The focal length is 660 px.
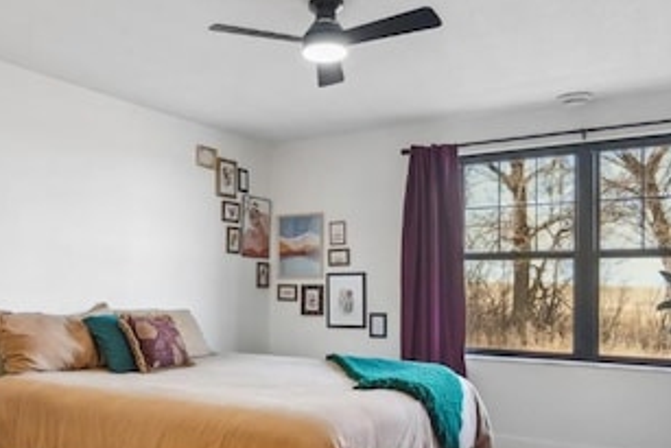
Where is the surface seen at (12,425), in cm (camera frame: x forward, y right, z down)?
(308, -165, 102)

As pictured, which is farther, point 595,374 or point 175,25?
point 595,374

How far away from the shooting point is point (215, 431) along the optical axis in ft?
8.28

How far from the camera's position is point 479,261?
203 inches

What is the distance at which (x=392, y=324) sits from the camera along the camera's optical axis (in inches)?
206

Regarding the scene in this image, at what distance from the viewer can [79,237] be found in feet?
13.3

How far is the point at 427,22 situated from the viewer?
277cm

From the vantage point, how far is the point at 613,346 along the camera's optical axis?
15.5 ft

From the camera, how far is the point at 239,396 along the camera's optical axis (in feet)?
9.42

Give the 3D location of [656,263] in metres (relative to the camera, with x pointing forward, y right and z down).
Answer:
(4.68, 2.02, 0.29)

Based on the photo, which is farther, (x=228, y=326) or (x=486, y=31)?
(x=228, y=326)

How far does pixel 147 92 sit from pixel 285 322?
92.1 inches

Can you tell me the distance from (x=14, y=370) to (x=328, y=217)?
116 inches

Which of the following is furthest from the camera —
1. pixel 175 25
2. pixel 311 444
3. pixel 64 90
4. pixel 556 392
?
pixel 556 392

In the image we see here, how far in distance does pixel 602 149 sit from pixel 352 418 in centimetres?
307

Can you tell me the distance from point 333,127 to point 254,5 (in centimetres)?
241

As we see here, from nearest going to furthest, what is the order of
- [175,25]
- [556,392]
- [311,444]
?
[311,444]
[175,25]
[556,392]

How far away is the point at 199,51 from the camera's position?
11.8ft

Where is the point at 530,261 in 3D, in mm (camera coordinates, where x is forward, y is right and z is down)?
(5018, 1342, 293)

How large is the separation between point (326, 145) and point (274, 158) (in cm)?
51

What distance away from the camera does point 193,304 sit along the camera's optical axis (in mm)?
4929

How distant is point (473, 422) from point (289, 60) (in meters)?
2.23
